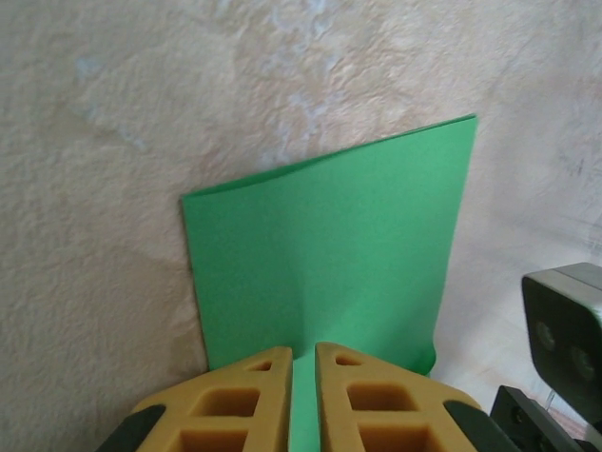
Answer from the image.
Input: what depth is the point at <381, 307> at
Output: 117 mm
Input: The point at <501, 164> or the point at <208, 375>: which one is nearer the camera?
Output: The point at <208, 375>
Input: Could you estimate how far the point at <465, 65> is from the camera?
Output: 103 mm
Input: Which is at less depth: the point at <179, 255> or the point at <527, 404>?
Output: The point at <179, 255>
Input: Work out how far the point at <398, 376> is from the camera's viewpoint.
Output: 72 mm
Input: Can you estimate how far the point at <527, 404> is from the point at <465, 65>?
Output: 136 mm
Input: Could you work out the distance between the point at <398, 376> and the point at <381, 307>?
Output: 45 mm
